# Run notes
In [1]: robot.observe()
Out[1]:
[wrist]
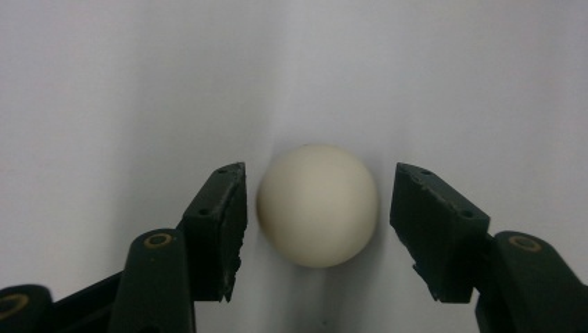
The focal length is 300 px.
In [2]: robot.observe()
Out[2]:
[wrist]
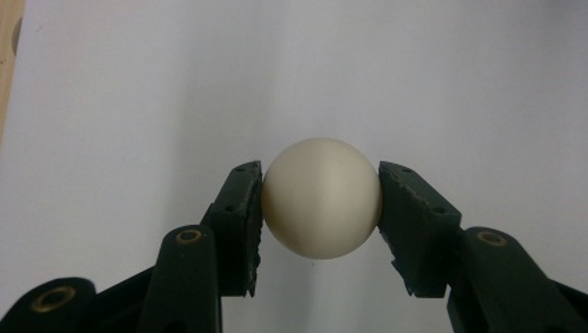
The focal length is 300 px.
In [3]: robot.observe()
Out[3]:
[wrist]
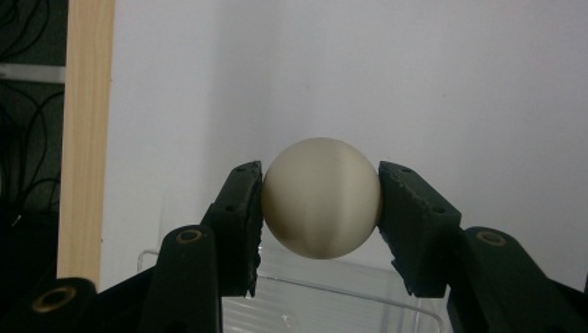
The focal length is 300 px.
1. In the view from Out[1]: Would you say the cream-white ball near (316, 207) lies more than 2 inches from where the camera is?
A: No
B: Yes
B
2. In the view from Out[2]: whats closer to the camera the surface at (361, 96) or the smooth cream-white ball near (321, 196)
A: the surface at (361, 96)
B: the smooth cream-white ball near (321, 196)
B
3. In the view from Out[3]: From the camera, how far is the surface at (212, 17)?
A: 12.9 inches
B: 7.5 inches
A
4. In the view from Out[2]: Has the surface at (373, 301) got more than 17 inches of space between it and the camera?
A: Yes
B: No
B
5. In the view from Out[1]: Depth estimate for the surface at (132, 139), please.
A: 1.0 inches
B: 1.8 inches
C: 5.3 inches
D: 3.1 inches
C
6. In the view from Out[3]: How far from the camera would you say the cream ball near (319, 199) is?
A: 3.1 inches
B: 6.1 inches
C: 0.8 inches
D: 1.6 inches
A
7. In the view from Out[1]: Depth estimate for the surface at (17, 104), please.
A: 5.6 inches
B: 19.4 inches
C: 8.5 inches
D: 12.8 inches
A
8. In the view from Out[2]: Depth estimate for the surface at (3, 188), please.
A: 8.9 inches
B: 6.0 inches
A
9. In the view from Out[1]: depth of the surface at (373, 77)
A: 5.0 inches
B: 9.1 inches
A
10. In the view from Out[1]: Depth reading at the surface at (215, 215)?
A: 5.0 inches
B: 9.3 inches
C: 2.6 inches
C
